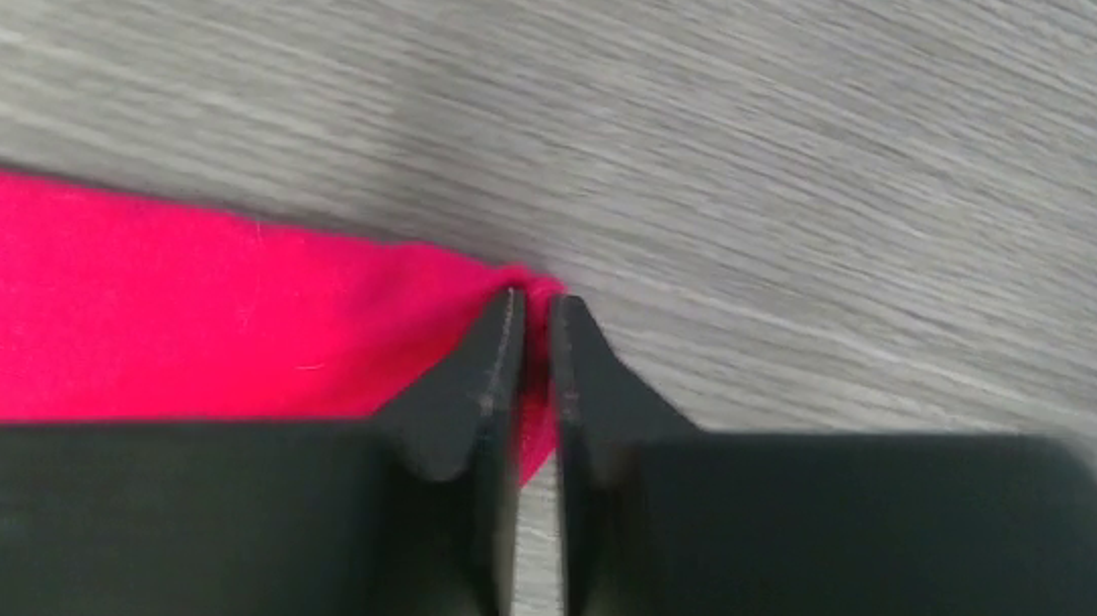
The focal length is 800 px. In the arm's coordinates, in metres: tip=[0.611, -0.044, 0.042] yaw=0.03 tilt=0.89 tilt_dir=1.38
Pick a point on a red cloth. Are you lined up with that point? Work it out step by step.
Red cloth: at (57, 302)
Where the gripper would land if it went straight down: (525, 310)
Gap right in the picture ≈ -0.085 m
Gap up in the picture ≈ 0.002 m
Picture right, in the arm's axes = (cos(yaw), sin(yaw)) = (cos(0.03), sin(0.03)) = (1.000, 0.030)
Picture up, in the arm's axes = (-sin(yaw), cos(yaw)) = (-0.030, 1.000)
Move = gap right * picture right + gap up * picture up = -0.085 * (1.000, 0.030) + 0.002 * (-0.030, 1.000) = (-0.085, -0.001) m
New position = tip + move = (0.611, -0.044) + (-0.085, -0.001) = (0.526, -0.045) m
Distance to move = sqrt((-0.085)^2 + (-0.001)^2) = 0.085 m
Lined up (within 0.02 m)? 0.085 >= 0.02, so no
